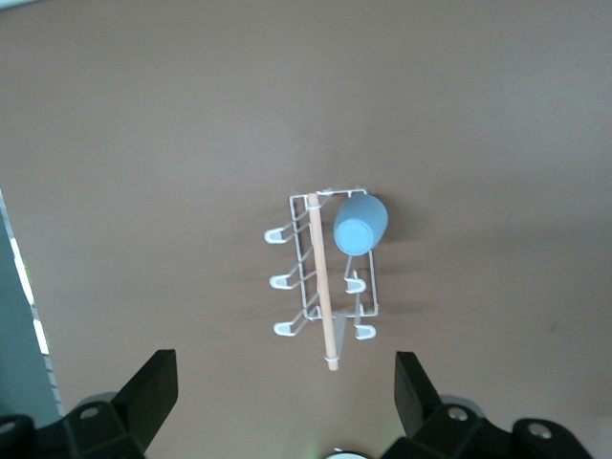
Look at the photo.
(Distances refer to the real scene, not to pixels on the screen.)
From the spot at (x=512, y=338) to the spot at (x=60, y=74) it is 957 mm.
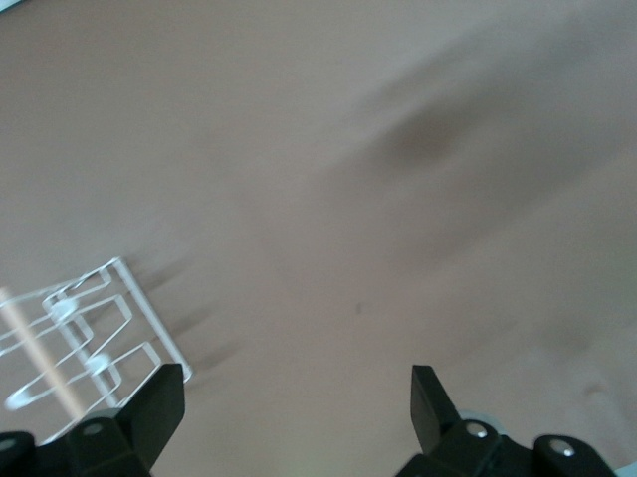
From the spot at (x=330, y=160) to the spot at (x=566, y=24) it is 461 mm.
